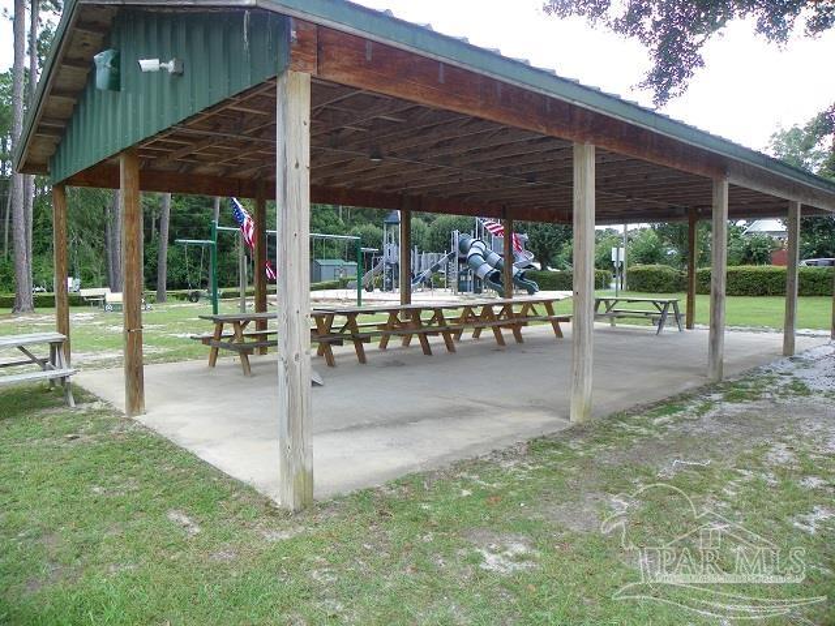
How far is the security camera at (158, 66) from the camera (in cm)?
446.2
